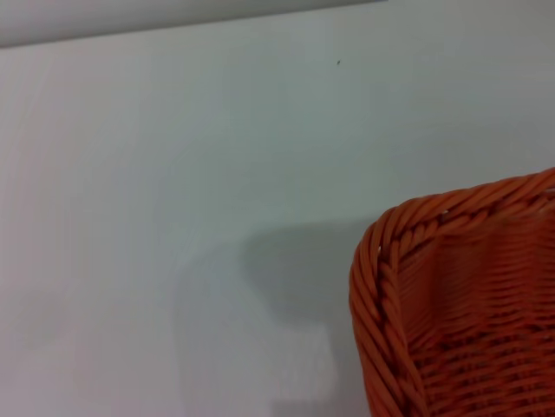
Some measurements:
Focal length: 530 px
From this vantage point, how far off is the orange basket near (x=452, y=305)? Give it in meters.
about 0.246 metres
